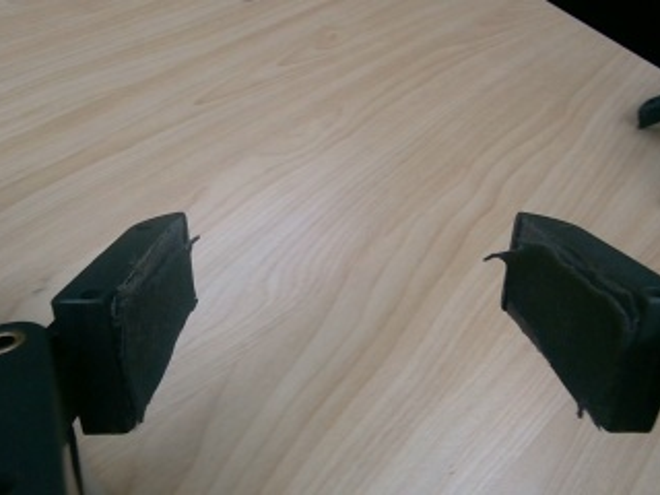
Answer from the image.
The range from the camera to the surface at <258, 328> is 23.4 centimetres.
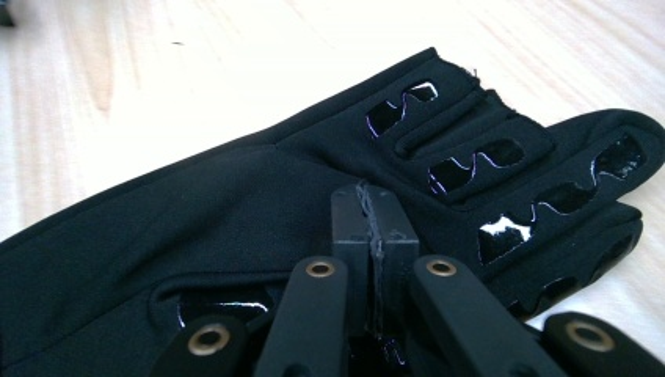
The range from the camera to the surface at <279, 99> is 14.6 centimetres.
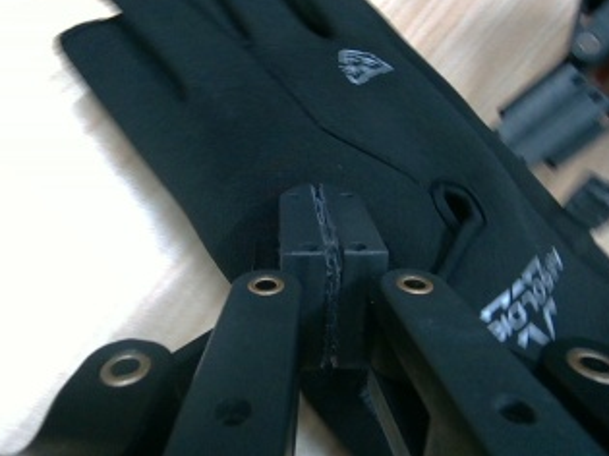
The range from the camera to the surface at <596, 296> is 11.0 centimetres.
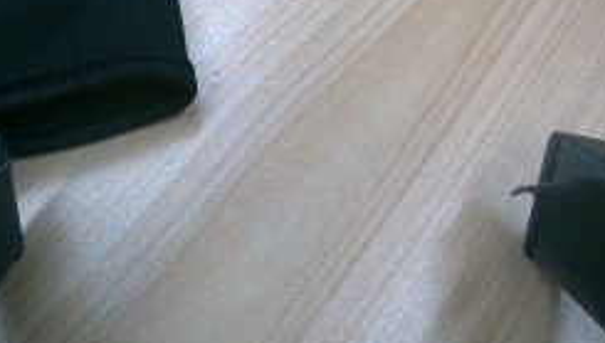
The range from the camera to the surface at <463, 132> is 11.4 centimetres.
